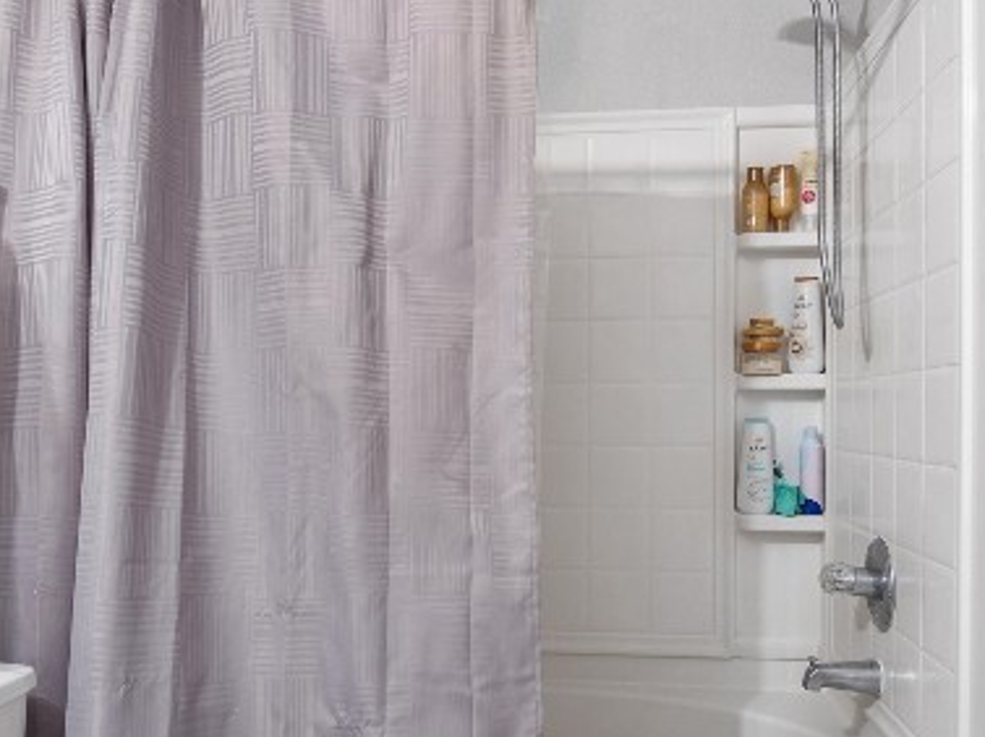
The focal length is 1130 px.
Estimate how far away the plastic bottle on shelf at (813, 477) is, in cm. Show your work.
Edge pixels: (810, 426), (810, 516)
Real span ≈ 21.3 cm
Span in the image = 516 − 426 = 90 px
Distance = focal length × real span / span in the image = 1130 × 21.3 / 90 = 267.4 cm
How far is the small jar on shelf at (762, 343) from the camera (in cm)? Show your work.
Edge pixels: (762, 317), (762, 377)
Real span ≈ 14.3 cm
Span in the image = 377 − 317 = 60 px
Distance = focal length × real span / span in the image = 1130 × 14.3 / 60 = 269.3 cm
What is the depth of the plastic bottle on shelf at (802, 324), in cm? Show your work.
Edge pixels: (805, 272), (805, 375)
Real span ≈ 24.3 cm
Span in the image = 375 − 272 = 103 px
Distance = focal length × real span / span in the image = 1130 × 24.3 / 103 = 266.6 cm
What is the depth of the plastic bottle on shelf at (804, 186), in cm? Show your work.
Edge pixels: (807, 148), (805, 234)
Real span ≈ 20.3 cm
Span in the image = √((807 − 805)² + (234 − 148)²) = 86 px
Distance = focal length × real span / span in the image = 1130 × 20.3 / 86 = 266.7 cm
